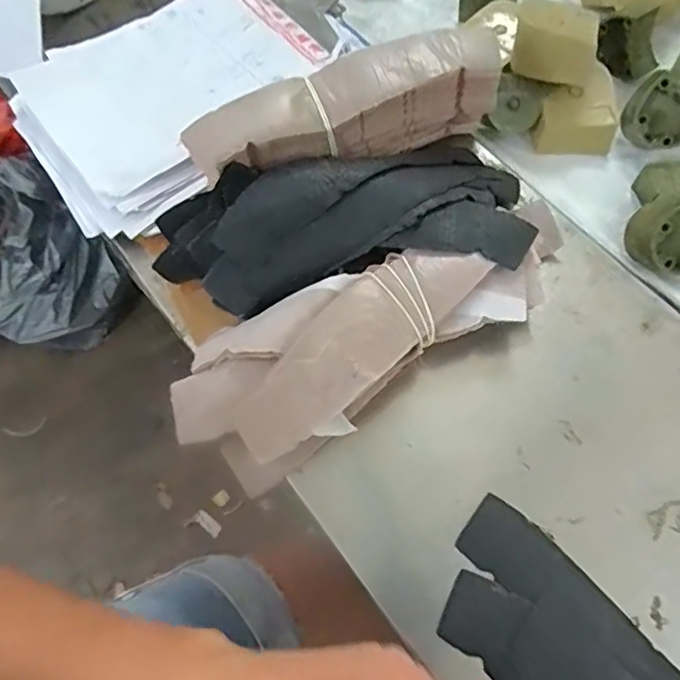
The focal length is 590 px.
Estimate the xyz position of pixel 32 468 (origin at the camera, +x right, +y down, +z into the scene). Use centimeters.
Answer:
(-56.1, 23.4, 108.3)

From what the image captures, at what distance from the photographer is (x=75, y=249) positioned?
1117 millimetres

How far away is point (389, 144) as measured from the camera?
1.211 ft

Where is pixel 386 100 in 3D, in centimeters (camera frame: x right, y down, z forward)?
(2.6, -13.2, 32.7)

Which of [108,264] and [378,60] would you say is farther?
[108,264]

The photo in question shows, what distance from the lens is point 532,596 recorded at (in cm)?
28.0

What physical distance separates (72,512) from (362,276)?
930 mm

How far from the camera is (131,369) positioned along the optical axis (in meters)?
1.127

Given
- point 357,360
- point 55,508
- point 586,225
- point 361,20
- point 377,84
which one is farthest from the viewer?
point 55,508

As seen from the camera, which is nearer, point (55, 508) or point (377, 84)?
point (377, 84)

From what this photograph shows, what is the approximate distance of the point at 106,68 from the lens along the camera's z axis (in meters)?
0.415

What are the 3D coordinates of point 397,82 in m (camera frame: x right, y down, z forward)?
(0.032, -0.142, 0.328)

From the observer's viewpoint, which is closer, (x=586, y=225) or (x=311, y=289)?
(x=311, y=289)

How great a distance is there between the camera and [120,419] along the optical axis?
108.0 centimetres

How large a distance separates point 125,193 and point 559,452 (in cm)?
29.5

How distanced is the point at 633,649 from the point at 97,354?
1091 mm

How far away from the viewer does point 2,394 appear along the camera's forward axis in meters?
1.134

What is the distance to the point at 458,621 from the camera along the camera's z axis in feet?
0.932

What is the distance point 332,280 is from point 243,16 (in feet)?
0.776

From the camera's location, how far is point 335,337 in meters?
0.303

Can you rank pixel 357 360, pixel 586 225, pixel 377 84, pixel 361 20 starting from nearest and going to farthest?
pixel 357 360
pixel 377 84
pixel 586 225
pixel 361 20

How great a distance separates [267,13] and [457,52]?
0.575 feet

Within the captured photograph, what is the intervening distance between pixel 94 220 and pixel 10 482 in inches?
35.45
